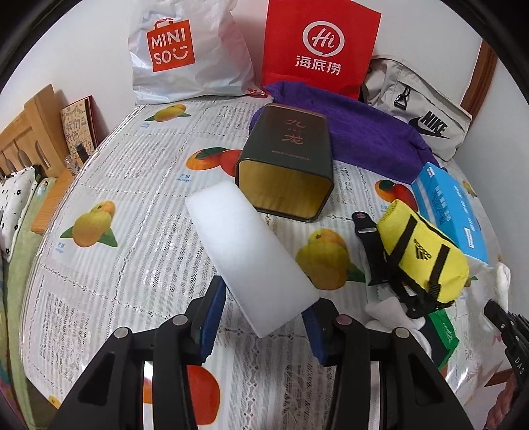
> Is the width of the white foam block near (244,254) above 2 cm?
yes
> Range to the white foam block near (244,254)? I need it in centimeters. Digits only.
8.6
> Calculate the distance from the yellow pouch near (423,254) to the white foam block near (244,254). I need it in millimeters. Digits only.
159
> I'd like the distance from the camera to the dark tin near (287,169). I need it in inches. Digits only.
5.9
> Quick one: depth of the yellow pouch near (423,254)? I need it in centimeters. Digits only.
13.6
